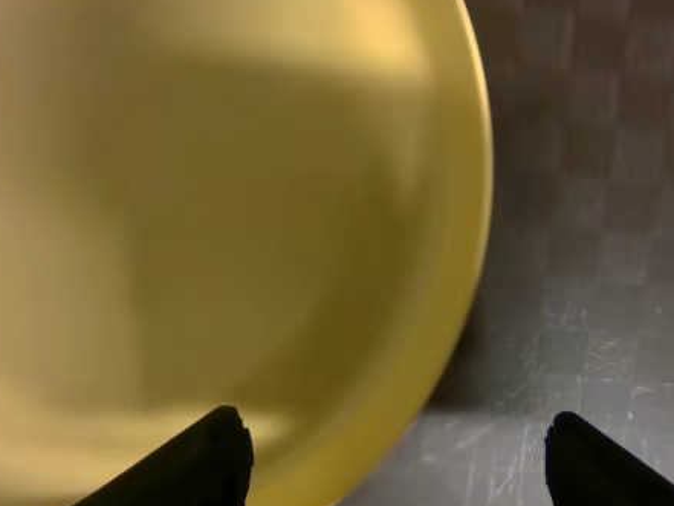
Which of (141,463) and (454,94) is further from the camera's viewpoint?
(454,94)

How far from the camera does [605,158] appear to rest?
115mm

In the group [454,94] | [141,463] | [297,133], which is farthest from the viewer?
[297,133]

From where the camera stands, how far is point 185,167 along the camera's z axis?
12.9 cm

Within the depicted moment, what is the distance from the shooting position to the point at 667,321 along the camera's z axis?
0.117 meters

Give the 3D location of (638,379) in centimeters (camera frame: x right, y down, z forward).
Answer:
(7.7, 3.3, 11.9)

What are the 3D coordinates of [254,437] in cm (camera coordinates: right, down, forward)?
(-2.0, 4.7, 12.8)

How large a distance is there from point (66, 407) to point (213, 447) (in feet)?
0.241

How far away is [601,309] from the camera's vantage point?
0.389ft

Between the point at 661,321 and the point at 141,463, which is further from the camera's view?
the point at 661,321

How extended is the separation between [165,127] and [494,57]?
8.3 cm

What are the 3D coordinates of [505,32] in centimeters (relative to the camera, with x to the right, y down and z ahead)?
(4.1, -5.3, 11.6)

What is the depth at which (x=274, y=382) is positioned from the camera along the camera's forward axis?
0.128 metres

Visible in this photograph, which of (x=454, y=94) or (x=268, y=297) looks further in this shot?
(x=268, y=297)

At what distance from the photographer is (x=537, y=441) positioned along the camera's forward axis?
123mm

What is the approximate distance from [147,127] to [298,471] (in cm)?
9.3

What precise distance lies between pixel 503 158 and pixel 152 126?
0.287 feet

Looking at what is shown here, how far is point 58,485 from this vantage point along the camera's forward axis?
13.7cm

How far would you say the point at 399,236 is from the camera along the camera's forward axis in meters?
0.120

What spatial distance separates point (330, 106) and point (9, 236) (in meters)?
0.088

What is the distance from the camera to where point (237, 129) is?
126 millimetres

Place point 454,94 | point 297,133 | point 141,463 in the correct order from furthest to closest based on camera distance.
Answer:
1. point 297,133
2. point 454,94
3. point 141,463

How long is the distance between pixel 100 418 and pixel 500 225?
4.52 inches
